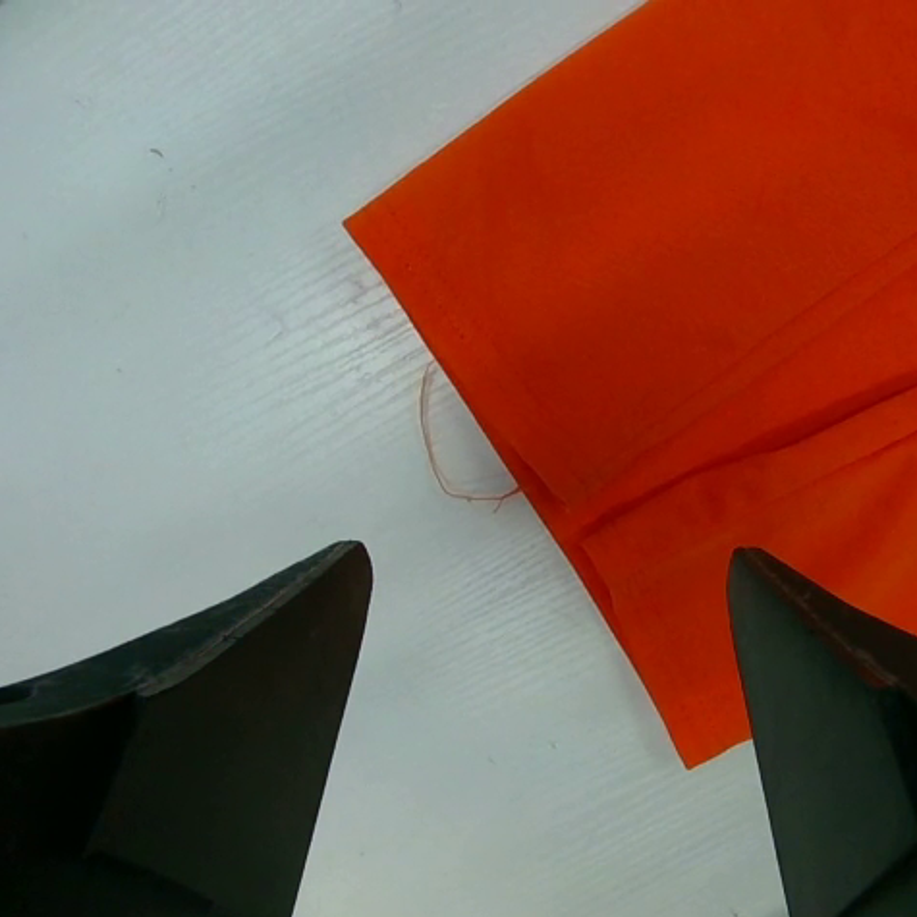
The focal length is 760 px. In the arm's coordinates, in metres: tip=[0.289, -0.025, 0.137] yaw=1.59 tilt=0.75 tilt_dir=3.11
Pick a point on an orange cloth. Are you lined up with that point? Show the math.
Orange cloth: pixel (817, 280)
Spot straight below the gripper: (544, 477)
Offset right in the picture ≈ 0.092 m
Offset up in the picture ≈ 0.067 m
Picture right, in the arm's axes = (cos(yaw), sin(yaw)) = (cos(1.59), sin(1.59)) = (-0.019, 1.000)
Picture up, in the arm's axes = (-sin(yaw), cos(yaw)) = (-1.000, -0.019)
Move = offset right × picture right + offset up × picture up = 0.092 × (-0.019, 1.000) + 0.067 × (-1.000, -0.019) = (-0.069, 0.091) m
New position = tip + move = (0.289, -0.025) + (-0.069, 0.091) = (0.220, 0.066) m
Distance to move = √((-0.069)² + 0.091²) = 0.114 m
Lined up (within 0.02 m)? 0.114 ≥ 0.02, so no
